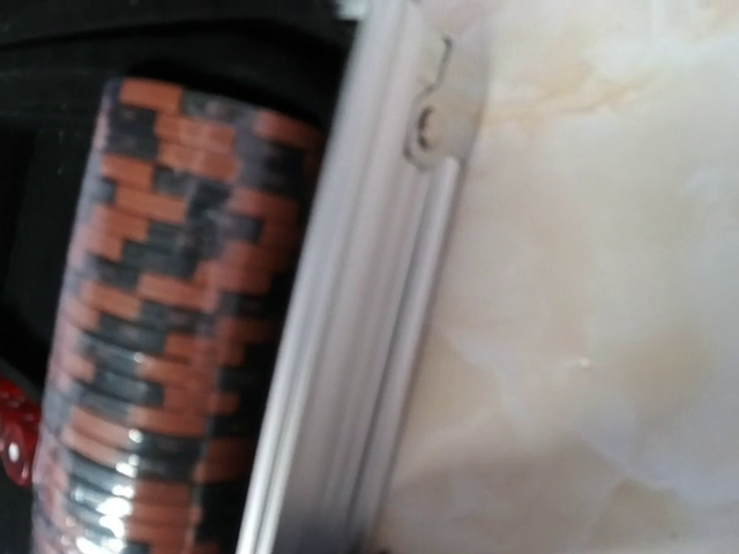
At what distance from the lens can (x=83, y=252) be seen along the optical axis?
0.078 meters

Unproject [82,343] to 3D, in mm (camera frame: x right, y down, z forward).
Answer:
(-39, 9, 77)

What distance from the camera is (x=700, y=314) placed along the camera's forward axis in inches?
2.92

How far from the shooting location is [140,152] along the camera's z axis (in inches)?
2.88

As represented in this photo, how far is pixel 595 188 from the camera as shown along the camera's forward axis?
8.4 centimetres

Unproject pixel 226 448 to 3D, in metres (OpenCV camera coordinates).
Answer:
(-0.019, 0.024, 0.080)

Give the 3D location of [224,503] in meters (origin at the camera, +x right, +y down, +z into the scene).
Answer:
(-0.020, 0.033, 0.082)

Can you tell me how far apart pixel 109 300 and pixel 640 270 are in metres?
0.074

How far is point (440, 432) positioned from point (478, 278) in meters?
0.026

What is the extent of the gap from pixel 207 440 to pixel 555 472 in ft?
0.168

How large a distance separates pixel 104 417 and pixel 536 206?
2.77 inches

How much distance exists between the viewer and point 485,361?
0.299 ft

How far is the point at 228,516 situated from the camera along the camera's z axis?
83 millimetres

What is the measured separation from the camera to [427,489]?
0.095 meters

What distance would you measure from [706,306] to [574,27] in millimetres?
48

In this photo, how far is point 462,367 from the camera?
0.306 feet

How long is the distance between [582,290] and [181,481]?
64mm

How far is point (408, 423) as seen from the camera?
98mm
